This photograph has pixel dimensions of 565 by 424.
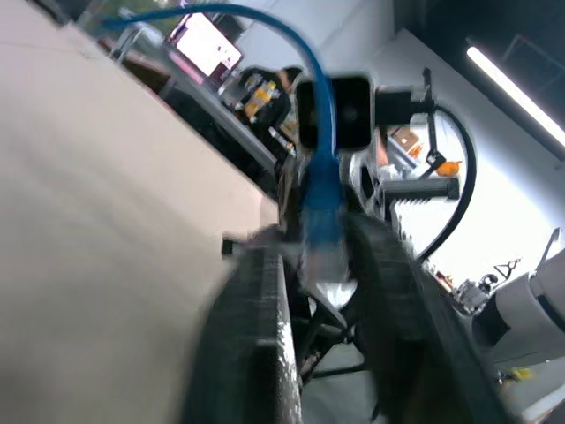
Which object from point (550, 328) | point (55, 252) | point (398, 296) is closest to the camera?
point (398, 296)

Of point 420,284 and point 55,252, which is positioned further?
point 55,252

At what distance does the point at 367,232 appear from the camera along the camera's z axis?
7.8 cm

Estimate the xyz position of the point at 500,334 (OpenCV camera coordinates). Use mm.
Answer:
(192, 106, 302)

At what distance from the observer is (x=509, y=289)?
12.20 inches

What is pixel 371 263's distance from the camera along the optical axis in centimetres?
7.0

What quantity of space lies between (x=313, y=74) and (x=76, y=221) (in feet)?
0.574

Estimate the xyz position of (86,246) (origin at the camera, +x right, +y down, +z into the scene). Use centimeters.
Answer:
(-11.8, 2.0, 20.8)

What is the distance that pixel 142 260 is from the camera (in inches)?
9.29

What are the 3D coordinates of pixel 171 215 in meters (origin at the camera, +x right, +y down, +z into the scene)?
(-0.101, 0.002, 0.317)

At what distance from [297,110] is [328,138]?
0.050m

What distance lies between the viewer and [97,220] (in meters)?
0.232

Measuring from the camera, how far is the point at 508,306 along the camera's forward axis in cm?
30.0

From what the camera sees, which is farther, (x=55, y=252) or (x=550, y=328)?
(x=550, y=328)

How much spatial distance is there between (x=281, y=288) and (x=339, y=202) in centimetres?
4.9

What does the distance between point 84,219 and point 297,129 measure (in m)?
0.152

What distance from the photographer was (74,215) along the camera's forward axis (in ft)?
0.717

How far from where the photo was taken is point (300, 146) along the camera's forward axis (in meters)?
0.170

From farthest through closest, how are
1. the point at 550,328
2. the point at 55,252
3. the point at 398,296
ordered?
the point at 550,328 → the point at 55,252 → the point at 398,296

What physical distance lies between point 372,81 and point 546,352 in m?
0.275

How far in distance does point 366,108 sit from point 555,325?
0.243m

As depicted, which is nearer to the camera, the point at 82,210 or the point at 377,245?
the point at 377,245

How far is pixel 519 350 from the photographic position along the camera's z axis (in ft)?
0.961
